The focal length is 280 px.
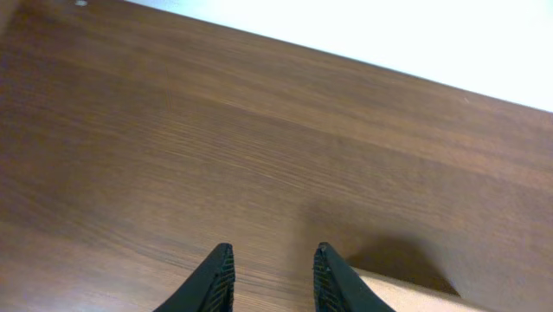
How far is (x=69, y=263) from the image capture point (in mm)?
414

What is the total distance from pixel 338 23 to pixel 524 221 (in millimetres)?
443

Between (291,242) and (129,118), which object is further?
(129,118)

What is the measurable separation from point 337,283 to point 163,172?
1.420 feet

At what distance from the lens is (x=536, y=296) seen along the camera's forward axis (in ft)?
1.404

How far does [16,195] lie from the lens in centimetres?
43.4

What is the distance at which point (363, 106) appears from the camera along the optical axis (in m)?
0.492

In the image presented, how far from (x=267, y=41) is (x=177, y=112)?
0.680 feet

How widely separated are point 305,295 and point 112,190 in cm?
34.1

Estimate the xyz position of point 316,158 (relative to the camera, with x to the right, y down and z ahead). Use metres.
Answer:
(0.066, 0.004, 0.467)

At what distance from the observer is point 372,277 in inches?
13.29

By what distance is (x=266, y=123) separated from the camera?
47.8cm

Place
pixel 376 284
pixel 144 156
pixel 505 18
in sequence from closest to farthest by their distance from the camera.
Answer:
pixel 376 284 < pixel 505 18 < pixel 144 156

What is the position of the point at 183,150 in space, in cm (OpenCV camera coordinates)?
(-15.3, -0.9, 46.1)

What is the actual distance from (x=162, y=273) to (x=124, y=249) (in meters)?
0.069

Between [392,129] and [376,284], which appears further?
[392,129]

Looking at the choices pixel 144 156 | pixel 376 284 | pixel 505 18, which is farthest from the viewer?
pixel 144 156

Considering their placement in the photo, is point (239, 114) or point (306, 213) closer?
point (306, 213)

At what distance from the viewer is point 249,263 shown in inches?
16.69

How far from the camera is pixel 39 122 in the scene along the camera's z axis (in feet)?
1.519

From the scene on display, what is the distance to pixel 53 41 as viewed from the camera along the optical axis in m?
0.499

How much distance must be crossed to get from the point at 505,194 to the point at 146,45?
26.51 inches

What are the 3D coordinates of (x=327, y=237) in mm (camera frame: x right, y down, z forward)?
(80, 126, 438)
